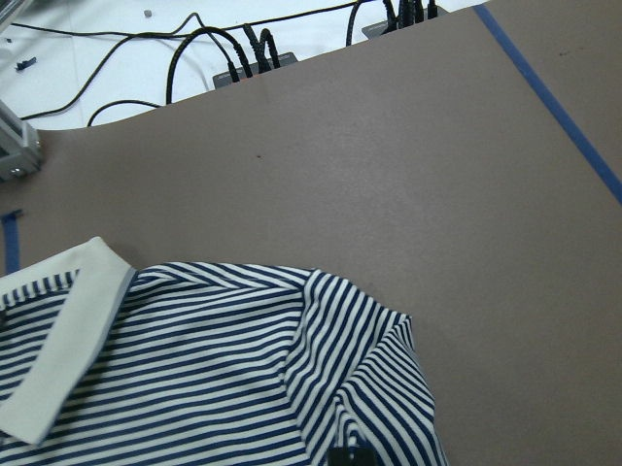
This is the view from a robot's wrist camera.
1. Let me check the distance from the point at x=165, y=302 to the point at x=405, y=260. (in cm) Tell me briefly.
A string stretched from the point at x=165, y=302 to the point at x=405, y=260 would measure 16 cm.
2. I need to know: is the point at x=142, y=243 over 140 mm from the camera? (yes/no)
Yes
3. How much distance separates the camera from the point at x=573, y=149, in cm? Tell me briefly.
The point at x=573, y=149 lies at roughly 31 cm from the camera.
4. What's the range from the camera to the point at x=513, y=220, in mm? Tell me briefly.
Relative to the camera, the point at x=513, y=220 sits at a depth of 292 mm.
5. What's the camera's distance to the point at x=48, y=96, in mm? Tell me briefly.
From the lens, the point at x=48, y=96 is about 536 mm away.
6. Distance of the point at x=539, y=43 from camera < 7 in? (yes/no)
No
